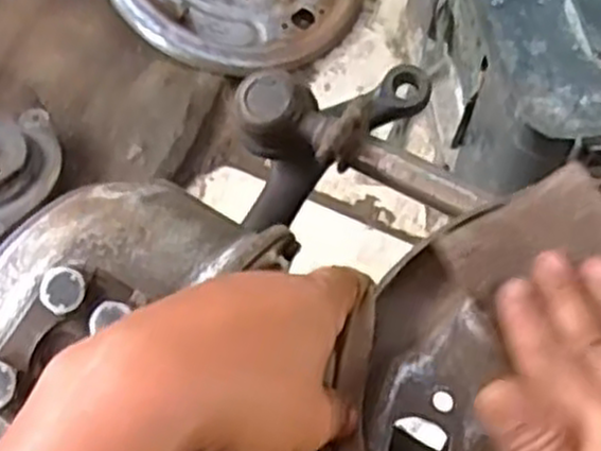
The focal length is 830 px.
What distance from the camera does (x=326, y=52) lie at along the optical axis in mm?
912

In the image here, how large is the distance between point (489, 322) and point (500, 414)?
0.073 meters

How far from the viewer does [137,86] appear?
2.827 feet

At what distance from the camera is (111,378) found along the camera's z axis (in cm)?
24.4

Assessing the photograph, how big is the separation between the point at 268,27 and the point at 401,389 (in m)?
0.615

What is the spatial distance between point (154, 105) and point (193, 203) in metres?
0.444

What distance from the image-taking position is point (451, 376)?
0.362 metres

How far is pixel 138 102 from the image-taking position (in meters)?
0.853

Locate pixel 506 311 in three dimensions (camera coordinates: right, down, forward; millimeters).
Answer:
(88, 37, 357)

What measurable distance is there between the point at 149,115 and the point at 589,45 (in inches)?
16.79

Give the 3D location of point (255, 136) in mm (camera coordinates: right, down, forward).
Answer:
(-25, -50, 467)

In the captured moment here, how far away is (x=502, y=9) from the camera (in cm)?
66.6

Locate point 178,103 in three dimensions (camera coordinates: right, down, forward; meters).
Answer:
(-0.126, -0.124, 0.851)

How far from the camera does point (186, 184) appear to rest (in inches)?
32.95

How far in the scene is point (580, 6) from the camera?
26.24 inches

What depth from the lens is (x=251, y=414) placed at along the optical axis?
0.863 ft
